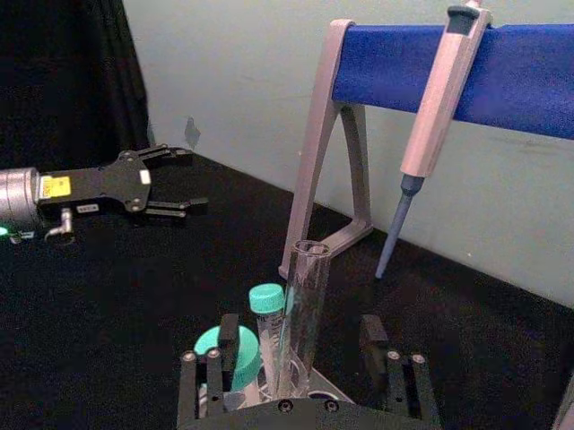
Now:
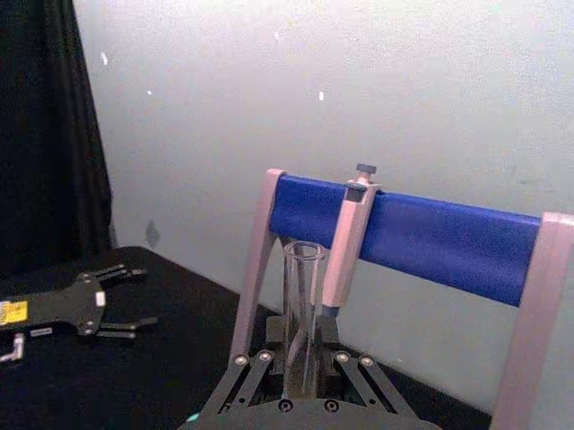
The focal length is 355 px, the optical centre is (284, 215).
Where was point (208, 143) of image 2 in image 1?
[251, 16]
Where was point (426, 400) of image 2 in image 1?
[501, 294]
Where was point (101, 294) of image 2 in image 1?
[146, 172]
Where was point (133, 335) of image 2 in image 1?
[182, 214]
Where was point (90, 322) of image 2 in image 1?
[136, 200]
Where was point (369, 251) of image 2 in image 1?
[467, 108]
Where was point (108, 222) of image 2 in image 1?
[146, 124]
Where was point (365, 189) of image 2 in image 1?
[476, 15]
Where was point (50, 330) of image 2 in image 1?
[96, 207]
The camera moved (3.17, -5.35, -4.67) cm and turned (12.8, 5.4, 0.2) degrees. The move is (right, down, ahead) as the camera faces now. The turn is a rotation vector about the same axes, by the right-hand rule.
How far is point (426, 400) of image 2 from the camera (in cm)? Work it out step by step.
Same point in image 1: (501, 294)
Lens distortion: small
Without the rotation = (501, 294) rotated by (-12.8, -5.4, -0.2) degrees = (472, 376)
Shift in x = 472 - 426 = 46 px
Pixels from centre = 472 - 284 = 188 px
Depth = (focal length × move right - pixels from centre × move ahead) / shift = (355 × 3.17 - 188 × (-4.67)) / 46 = (1125.35 - (-877.96)) / 46 = 2003.31 / 46 = 43.6 cm
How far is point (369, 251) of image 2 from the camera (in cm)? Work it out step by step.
Same point in image 1: (467, 108)
Lens distortion: small
Without the rotation = (467, 108) rotated by (-12.8, -5.4, -0.2) degrees = (420, 192)
Shift in y = 192 - 251 = -59 px
Pixels from centre = 192 - 215 = -23 px
Depth = (focal length × move down - pixels from centre × move ahead) / shift = (355 × (-5.35) - (-23) × (-4.67)) / (-59) = (-1899.25 - 107.41) / (-59) = -2006.66 / (-59) = 34.0 cm
